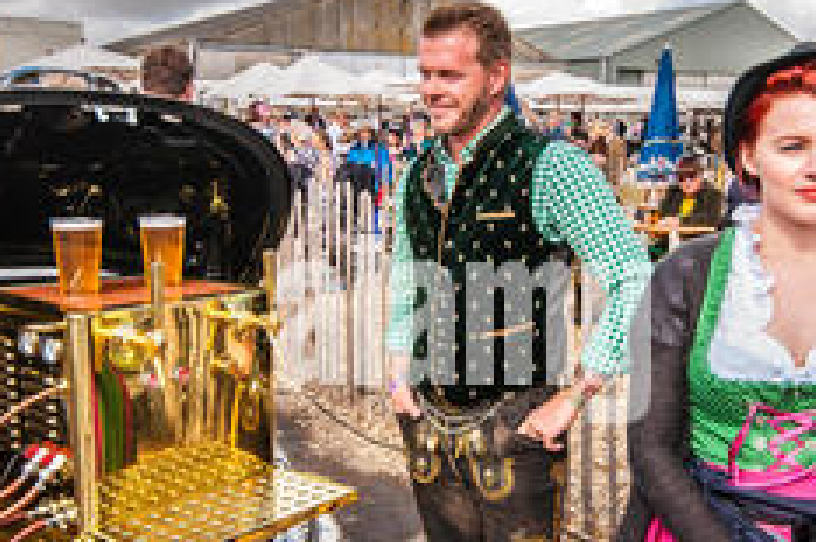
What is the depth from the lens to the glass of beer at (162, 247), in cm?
260.7
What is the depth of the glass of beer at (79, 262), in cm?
250.6
